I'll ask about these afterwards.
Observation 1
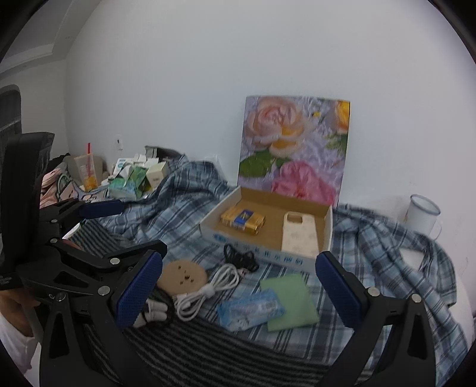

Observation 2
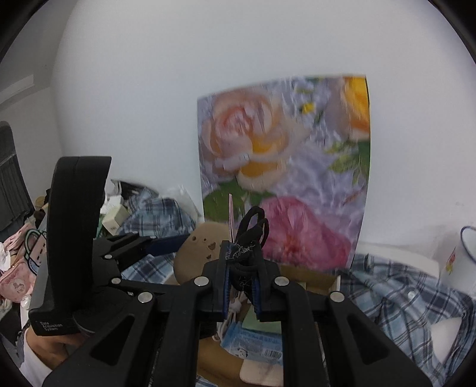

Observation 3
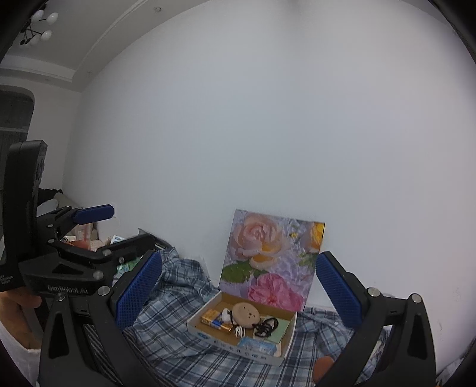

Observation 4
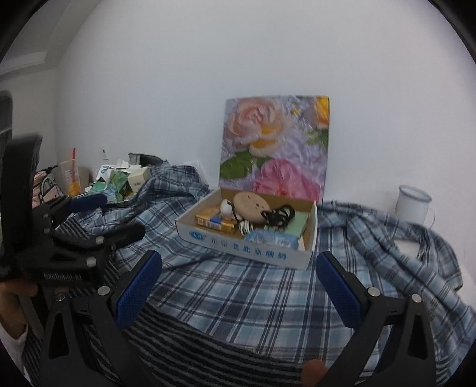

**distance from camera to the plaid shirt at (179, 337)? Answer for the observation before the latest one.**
I'd say 12.7 inches.

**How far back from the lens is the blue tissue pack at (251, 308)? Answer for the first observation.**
The camera is 7.7 inches from the blue tissue pack at (251, 308).

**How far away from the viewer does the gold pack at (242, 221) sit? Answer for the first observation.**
Close to 14.9 inches.

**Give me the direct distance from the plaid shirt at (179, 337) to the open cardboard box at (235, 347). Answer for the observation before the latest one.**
Around 5.4 inches, point to point.

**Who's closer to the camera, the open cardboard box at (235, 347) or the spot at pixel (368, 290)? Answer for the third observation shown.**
Pretty sure it's the spot at pixel (368, 290).

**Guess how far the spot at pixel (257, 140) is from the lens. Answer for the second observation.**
Close to 10.7 inches.

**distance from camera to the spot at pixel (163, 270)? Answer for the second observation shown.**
12.5 inches from the camera.

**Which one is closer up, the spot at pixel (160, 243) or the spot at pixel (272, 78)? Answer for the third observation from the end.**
The spot at pixel (160, 243) is closer to the camera.

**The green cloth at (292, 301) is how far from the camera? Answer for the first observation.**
About 8.8 inches from the camera.

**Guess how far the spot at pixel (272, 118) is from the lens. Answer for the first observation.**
18.2 inches.

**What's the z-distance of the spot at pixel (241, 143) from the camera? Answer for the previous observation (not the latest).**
It's about 24.7 inches away.

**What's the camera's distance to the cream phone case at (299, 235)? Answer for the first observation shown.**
Roughly 13.7 inches from the viewpoint.

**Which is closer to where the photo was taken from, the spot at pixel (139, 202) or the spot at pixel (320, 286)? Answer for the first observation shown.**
The nearer one is the spot at pixel (320, 286).

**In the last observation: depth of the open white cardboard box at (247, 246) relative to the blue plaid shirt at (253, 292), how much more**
It's 1.9 inches deeper.

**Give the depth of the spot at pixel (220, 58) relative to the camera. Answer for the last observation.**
Estimated at 18.1 inches.

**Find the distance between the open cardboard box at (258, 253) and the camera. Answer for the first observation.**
The depth is 11.9 inches.

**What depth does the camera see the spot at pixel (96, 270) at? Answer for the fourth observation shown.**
Depth: 3.8 inches.

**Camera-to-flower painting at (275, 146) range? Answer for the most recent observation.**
It's 17.8 inches away.

